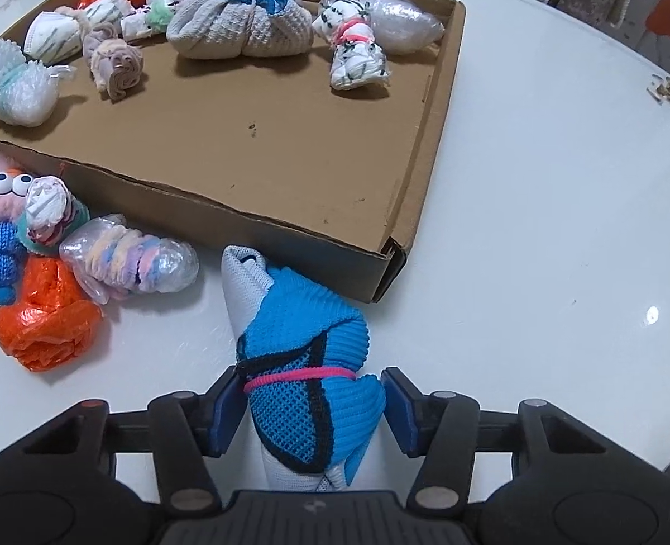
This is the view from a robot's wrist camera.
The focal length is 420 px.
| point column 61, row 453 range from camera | 7 centimetres |
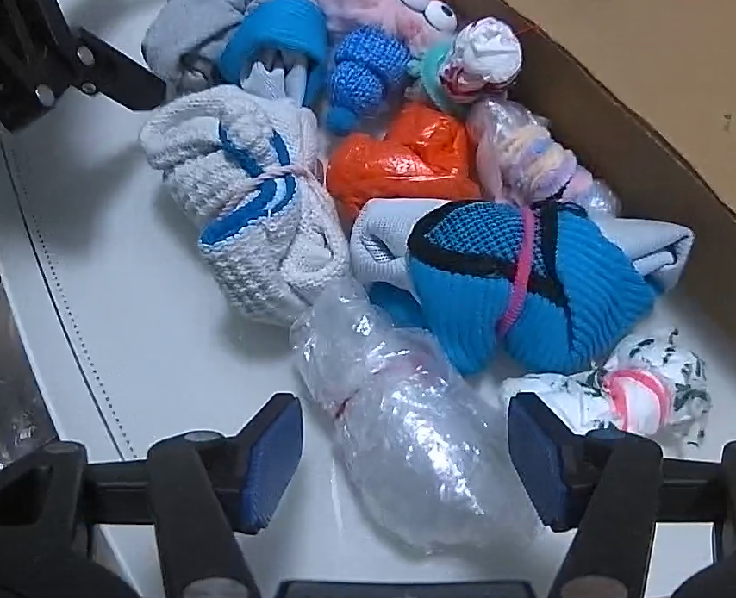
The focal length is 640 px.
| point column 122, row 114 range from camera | 23 centimetres |
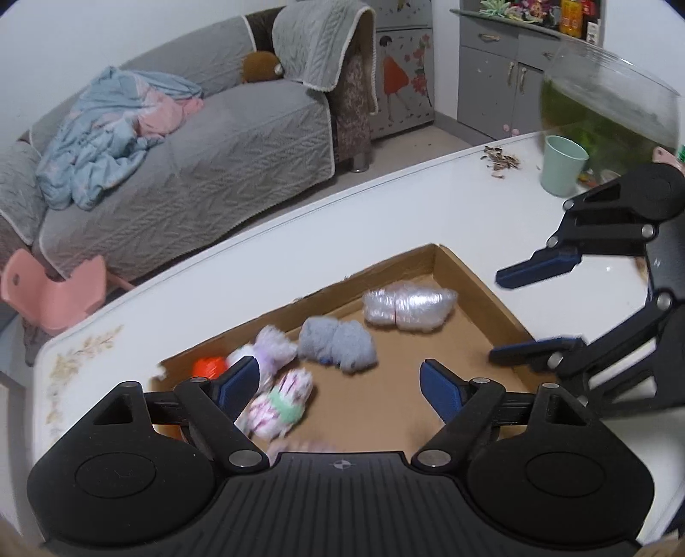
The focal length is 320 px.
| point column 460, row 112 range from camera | 127 centimetres |
